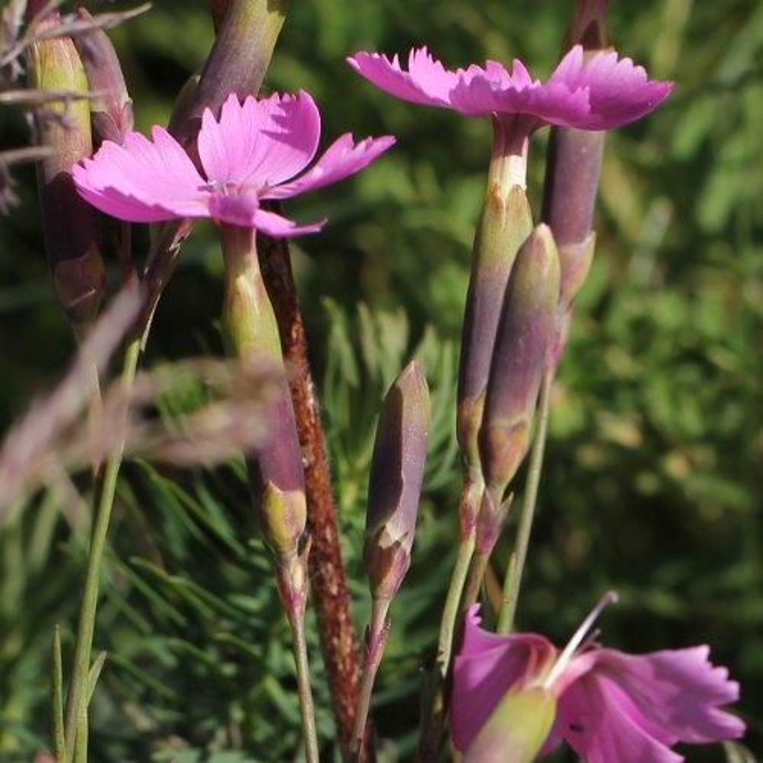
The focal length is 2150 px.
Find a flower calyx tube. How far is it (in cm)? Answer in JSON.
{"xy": [518, 374], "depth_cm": 16.0}
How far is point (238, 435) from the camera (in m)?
0.13
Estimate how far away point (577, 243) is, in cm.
17.9
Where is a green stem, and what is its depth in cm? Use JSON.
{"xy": [525, 508], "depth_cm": 17.4}
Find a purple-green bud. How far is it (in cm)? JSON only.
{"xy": [278, 409], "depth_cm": 16.0}
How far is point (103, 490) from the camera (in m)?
0.16
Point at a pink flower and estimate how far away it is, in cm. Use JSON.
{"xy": [226, 164], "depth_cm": 15.8}
